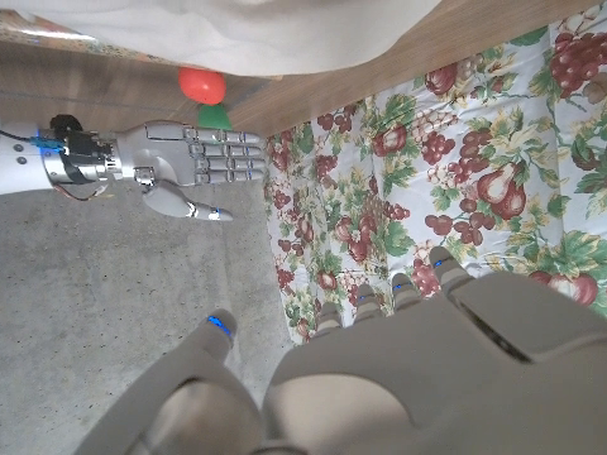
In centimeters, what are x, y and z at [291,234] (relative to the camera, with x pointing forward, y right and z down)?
(99.2, -3.8, 2.4)

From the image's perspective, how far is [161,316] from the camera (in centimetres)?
78.8

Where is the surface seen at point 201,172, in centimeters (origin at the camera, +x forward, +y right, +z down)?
(47.4, -16.3, -8.1)

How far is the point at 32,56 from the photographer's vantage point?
1.192ft

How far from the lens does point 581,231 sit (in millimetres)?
378

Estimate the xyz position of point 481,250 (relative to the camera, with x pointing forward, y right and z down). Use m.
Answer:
(0.528, 0.352, 0.043)

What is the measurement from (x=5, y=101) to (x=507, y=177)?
32.25 inches

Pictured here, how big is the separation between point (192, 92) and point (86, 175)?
17.4 centimetres

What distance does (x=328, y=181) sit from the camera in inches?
32.23

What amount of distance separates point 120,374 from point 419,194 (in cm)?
81.6

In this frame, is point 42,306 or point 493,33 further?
point 42,306

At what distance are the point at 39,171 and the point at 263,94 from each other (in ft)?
1.18

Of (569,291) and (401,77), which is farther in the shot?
(401,77)

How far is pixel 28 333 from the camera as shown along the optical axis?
611 mm

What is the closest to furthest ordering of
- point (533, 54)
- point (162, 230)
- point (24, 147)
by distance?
point (24, 147) → point (533, 54) → point (162, 230)

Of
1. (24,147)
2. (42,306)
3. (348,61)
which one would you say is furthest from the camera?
(42,306)

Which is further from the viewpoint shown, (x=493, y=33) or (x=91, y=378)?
(x=91, y=378)

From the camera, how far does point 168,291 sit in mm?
802

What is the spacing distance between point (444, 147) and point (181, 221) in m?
0.70

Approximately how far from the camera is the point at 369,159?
0.70 m

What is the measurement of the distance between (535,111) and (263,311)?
917mm

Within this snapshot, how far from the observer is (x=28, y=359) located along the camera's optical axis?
610 millimetres

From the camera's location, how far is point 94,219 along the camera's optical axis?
2.268 feet
